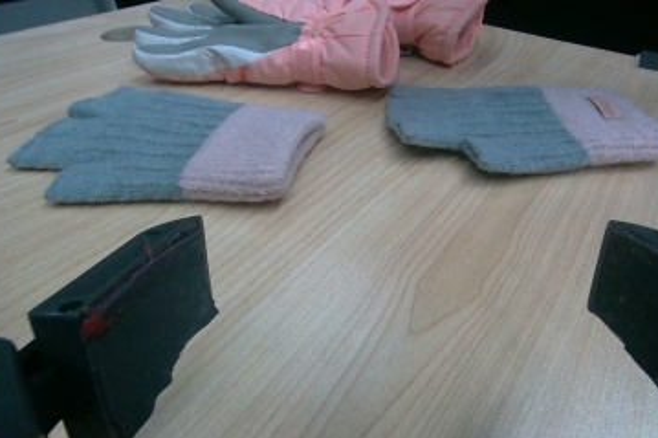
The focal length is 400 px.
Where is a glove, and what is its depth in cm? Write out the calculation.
Location: (143, 145)
Edge pixels: (20, 146), (314, 143)
Span in pixels = sqrt((314 - 20)^2 + (146 - 143)^2) = 294 px
Real span ≈ 15.9 cm
Distance = focal length * real span / span in pixels = 400 * 15.9 / 294 = 21.6 cm
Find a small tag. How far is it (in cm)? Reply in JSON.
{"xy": [609, 110], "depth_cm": 24.3}
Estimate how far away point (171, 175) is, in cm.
19.4
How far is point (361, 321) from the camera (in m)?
0.146
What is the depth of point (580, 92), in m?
0.264
